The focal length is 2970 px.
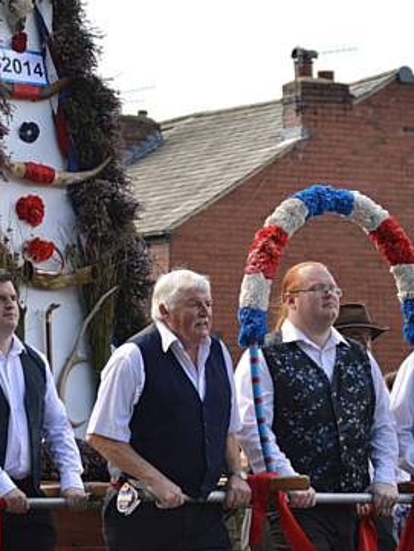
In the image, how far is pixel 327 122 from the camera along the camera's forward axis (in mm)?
42791

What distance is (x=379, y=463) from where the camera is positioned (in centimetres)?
1279

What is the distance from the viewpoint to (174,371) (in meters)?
12.2

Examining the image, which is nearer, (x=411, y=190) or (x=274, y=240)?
(x=274, y=240)

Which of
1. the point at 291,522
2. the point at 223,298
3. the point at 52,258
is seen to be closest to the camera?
the point at 291,522

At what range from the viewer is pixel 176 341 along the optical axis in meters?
12.3

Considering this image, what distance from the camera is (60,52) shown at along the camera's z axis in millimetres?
15406

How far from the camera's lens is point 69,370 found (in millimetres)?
15247

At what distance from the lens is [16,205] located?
49.2 feet

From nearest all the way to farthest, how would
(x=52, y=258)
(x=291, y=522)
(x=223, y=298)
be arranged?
(x=291, y=522) → (x=52, y=258) → (x=223, y=298)

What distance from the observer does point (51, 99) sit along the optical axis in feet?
50.6

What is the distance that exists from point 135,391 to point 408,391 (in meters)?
1.50

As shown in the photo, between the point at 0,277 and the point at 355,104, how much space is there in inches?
1194

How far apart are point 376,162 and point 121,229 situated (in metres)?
28.1

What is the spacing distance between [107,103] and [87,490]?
9.59ft

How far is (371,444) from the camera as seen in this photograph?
1289 cm

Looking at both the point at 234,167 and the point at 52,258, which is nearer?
the point at 52,258

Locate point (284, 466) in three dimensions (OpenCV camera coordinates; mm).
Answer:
(322, 789, 12262)

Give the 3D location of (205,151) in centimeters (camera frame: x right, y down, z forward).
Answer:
(-2, -182, 4376)

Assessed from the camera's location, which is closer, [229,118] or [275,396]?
[275,396]

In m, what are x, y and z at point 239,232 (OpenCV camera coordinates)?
(0.43, -0.58, 39.99)

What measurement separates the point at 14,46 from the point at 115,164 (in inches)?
37.1

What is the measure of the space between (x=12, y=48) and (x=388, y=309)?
2795 cm
